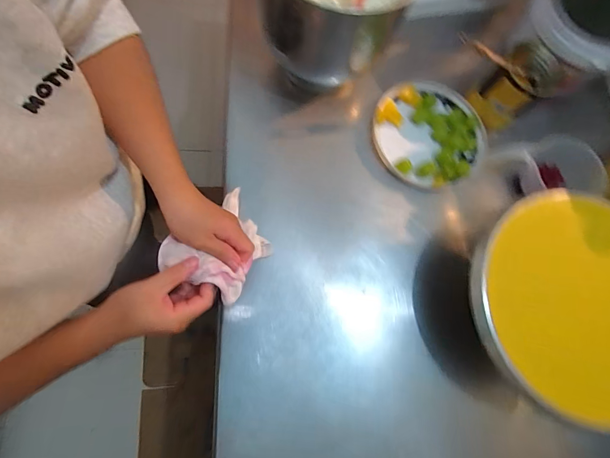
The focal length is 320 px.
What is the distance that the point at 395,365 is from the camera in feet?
1.627

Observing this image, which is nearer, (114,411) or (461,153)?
(461,153)

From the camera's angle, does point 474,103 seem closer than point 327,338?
No

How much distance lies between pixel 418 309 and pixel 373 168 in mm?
252

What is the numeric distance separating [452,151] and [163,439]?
4.358ft

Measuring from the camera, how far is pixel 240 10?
2.054 ft

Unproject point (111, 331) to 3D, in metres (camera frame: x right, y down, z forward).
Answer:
(-0.197, 0.105, 0.328)

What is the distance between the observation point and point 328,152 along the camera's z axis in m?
0.575

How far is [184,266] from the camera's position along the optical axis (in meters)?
0.355

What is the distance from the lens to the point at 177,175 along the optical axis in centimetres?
34.7

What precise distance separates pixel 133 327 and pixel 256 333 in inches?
7.90

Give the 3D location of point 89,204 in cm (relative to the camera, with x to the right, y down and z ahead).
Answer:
(-22.4, -2.6, 33.3)

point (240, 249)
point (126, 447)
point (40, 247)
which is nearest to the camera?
point (40, 247)

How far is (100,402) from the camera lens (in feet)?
3.800

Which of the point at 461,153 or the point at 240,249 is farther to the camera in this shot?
the point at 461,153

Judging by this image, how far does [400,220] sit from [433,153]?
139mm

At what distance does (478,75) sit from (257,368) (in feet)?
2.336

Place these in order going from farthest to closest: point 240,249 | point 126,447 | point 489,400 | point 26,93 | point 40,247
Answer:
point 126,447 → point 489,400 → point 240,249 → point 40,247 → point 26,93

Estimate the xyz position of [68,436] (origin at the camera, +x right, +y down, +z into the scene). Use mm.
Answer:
(-824, 722, 1125)

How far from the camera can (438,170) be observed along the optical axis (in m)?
0.572

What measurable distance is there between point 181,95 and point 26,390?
51.23 inches

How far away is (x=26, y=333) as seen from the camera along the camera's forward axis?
27.7cm

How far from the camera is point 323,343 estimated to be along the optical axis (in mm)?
489
